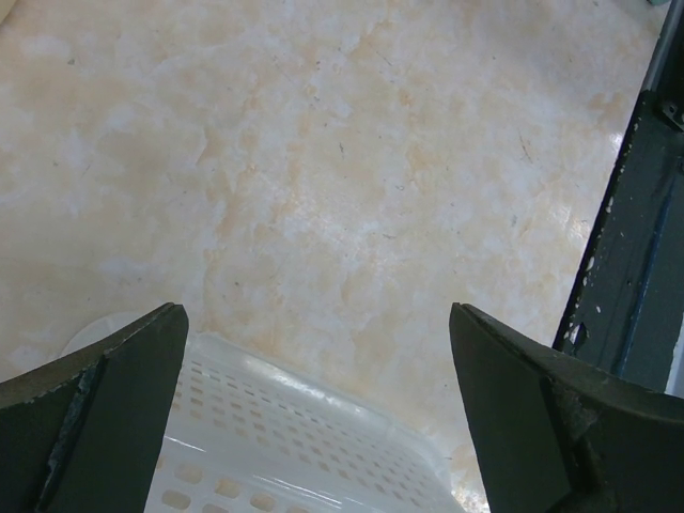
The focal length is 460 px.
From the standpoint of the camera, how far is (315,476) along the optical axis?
0.637ft

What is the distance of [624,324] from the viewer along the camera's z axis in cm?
41.4

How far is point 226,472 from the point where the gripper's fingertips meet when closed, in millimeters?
76

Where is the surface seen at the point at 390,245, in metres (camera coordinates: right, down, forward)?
(0.034, -0.008, 0.334)

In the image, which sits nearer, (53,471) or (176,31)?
(53,471)

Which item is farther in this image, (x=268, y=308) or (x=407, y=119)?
(x=407, y=119)

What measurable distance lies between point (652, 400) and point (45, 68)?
1.040ft

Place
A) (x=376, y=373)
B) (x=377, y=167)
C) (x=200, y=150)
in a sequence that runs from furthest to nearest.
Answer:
(x=377, y=167)
(x=376, y=373)
(x=200, y=150)

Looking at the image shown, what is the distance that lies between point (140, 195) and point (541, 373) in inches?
9.71

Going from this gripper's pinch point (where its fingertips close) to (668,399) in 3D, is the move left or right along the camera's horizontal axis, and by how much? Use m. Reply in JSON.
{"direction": "right", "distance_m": 0.062}

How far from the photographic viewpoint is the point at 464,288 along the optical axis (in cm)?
35.5

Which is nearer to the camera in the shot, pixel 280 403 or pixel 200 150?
pixel 280 403

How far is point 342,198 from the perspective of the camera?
1.063 feet

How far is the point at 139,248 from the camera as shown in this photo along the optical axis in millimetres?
265

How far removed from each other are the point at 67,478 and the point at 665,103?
0.574 metres

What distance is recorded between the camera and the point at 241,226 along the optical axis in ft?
0.958

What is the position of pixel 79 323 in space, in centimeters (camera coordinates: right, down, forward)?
(-14.6, 3.7, 24.7)

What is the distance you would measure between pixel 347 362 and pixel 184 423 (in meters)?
0.146

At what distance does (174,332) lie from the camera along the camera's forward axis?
0.135 meters

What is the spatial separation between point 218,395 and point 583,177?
1.211 feet

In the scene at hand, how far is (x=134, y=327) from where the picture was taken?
11.7 centimetres

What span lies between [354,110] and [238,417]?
22.9 cm

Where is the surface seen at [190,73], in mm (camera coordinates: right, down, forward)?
(-98, -119, 293)

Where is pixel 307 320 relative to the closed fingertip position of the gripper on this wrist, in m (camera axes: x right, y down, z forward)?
(-0.015, 0.022, 0.152)

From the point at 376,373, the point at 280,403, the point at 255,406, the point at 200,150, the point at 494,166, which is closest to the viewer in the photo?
the point at 255,406

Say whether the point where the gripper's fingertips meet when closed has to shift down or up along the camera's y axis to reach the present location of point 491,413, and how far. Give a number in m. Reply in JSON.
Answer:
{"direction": "down", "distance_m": 0.019}

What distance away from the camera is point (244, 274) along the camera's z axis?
0.947ft
